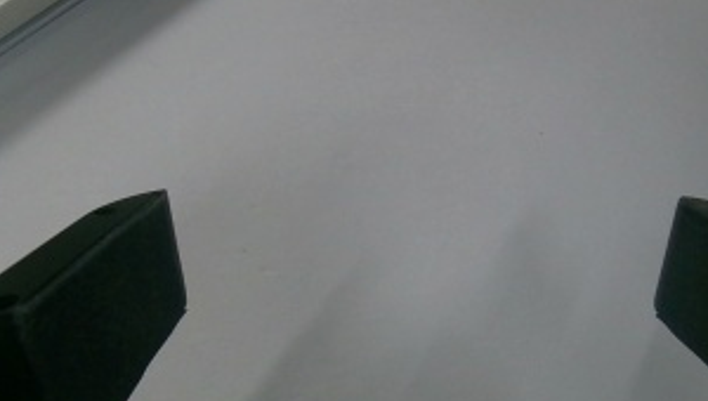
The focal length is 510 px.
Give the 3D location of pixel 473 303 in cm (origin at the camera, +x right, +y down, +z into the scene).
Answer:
(3.2, 2.7, 13.4)

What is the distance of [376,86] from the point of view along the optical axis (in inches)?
7.12

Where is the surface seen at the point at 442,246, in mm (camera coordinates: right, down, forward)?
(25, 13, 145)

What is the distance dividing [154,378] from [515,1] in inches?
7.11

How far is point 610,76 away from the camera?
17.4cm

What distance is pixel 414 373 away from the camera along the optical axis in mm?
126

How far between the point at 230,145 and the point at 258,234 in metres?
0.037

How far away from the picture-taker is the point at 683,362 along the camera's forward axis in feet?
0.395

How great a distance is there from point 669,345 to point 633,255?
26 mm

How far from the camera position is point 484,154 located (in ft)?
0.528

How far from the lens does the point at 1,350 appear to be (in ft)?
0.208

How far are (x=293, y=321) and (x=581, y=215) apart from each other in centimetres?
8.8

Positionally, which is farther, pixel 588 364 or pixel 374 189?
pixel 374 189

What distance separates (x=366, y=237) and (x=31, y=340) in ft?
0.313

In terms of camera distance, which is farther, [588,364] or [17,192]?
[17,192]

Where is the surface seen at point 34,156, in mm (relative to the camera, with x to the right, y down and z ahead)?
(-105, -14, 176)

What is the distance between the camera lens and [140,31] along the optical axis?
207 millimetres

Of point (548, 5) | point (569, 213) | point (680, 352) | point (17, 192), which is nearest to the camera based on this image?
point (680, 352)

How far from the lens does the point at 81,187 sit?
168 mm

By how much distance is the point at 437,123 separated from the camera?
0.169 m

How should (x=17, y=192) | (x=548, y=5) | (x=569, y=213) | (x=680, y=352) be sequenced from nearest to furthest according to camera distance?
(x=680, y=352) → (x=569, y=213) → (x=17, y=192) → (x=548, y=5)

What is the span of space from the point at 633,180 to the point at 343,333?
0.098 m
